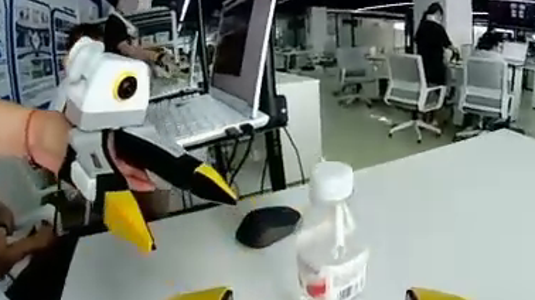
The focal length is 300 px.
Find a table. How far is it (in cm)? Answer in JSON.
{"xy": [524, 210], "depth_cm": 42.7}
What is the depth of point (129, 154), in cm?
25.2
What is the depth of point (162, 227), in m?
0.444
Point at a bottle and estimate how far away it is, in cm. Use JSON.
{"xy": [333, 261], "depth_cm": 21.2}
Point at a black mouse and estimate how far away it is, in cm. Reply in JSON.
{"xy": [268, 228], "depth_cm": 40.2}
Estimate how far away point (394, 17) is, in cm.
520.8
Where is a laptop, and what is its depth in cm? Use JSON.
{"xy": [231, 61], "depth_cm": 56.6}
